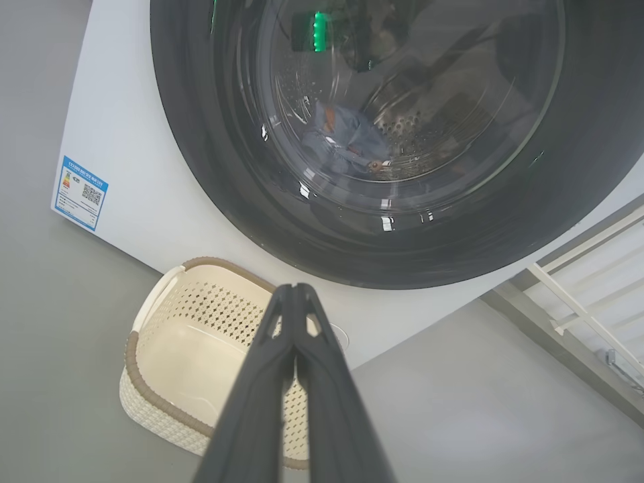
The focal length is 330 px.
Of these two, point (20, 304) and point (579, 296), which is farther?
point (579, 296)

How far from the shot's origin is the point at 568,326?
157.0cm

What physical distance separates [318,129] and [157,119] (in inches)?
7.75

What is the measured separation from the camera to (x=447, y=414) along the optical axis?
833 millimetres

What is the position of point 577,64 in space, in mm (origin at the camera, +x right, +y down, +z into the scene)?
(238, -165, 308)

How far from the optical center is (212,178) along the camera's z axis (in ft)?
1.294

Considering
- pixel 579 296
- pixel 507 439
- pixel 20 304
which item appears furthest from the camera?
pixel 579 296

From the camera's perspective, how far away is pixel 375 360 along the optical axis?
795 mm

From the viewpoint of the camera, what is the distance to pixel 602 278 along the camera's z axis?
4.759ft

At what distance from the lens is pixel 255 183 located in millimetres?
399

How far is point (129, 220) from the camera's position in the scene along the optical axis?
48.3 cm

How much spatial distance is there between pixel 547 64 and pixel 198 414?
59.7 centimetres

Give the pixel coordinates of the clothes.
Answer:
(345, 137)

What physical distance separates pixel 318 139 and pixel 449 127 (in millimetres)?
152

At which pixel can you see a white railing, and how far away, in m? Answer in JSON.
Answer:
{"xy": [632, 268], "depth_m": 1.387}

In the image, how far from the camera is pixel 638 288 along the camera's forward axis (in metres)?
1.394

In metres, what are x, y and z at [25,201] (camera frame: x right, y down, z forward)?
(-0.479, -0.066, 0.491)

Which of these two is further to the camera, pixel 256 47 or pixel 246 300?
pixel 246 300

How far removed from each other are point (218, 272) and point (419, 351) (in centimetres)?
68.9
